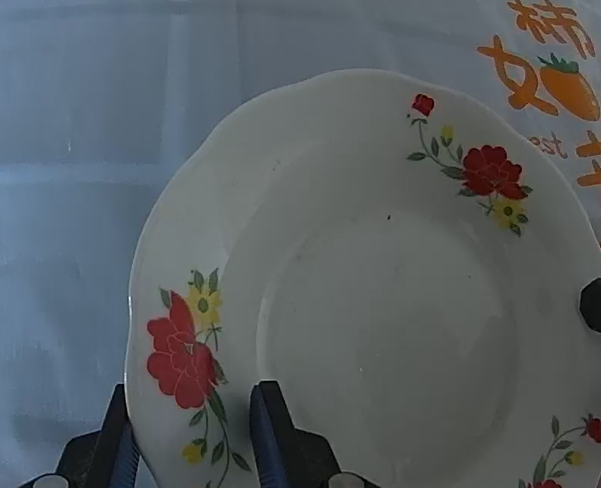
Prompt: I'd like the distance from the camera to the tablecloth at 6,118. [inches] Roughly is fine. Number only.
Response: 7

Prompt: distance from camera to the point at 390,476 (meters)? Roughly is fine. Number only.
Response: 0.14

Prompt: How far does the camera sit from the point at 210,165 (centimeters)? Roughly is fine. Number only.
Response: 13

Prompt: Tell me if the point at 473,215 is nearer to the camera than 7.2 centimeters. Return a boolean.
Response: false

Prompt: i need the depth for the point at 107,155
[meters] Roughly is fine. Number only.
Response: 0.18

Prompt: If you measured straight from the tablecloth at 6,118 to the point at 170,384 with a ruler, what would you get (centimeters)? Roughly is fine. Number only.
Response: 16

